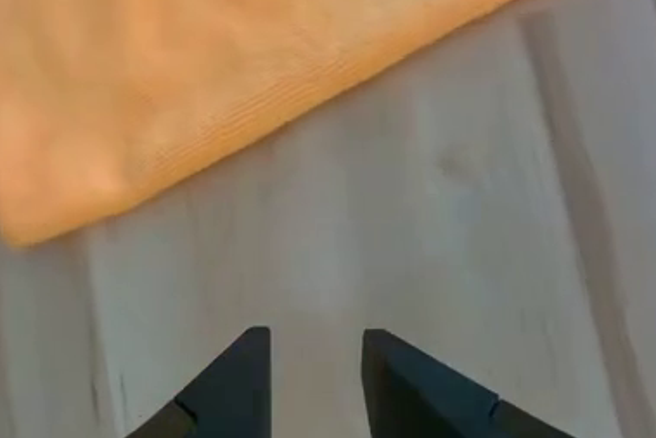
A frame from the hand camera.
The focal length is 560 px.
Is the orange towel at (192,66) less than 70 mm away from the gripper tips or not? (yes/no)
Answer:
No.
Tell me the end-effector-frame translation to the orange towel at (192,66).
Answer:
44 mm left / 48 mm up / 135 mm forward.
